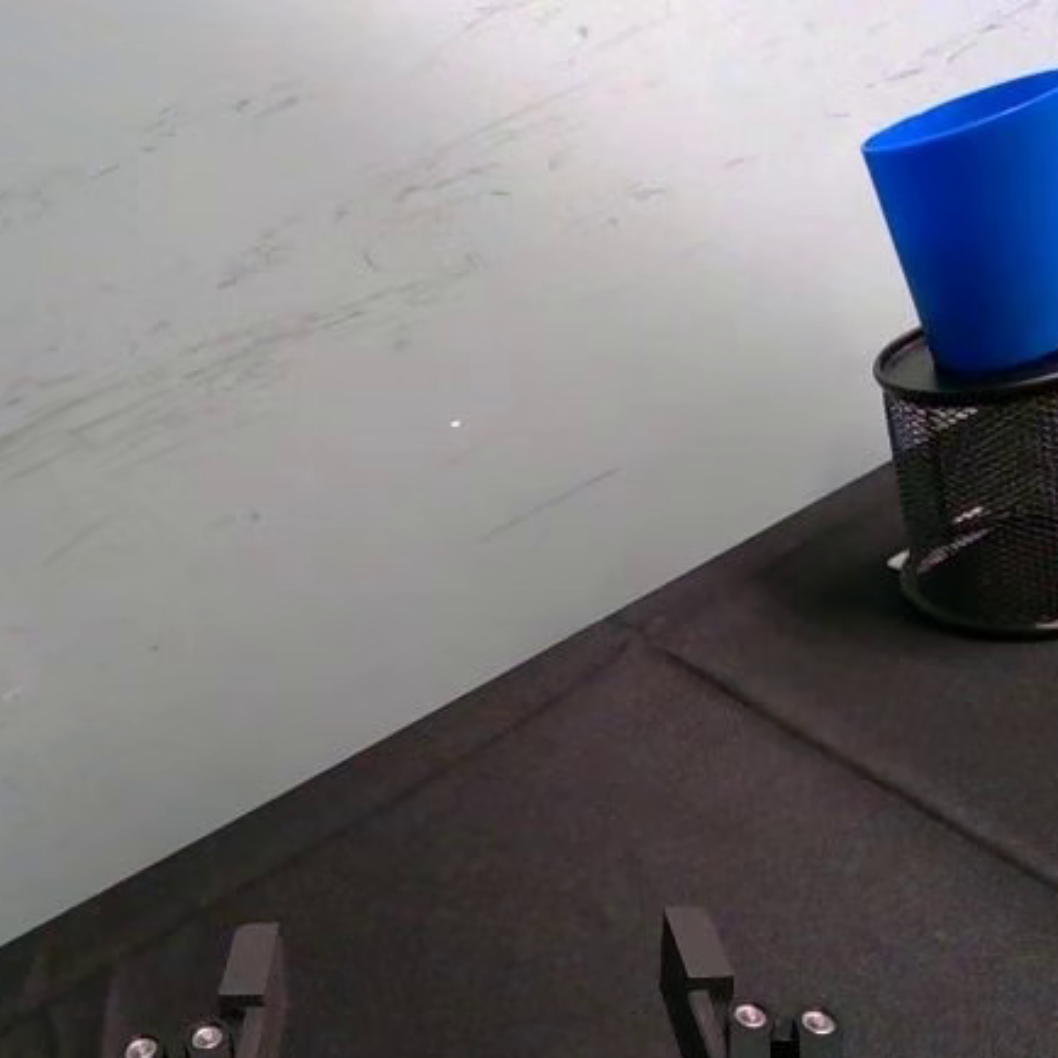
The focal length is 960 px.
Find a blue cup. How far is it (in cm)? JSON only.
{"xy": [976, 171], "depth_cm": 29.3}
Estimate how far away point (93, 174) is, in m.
0.587
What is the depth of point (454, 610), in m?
0.759
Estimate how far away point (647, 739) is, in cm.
37.9
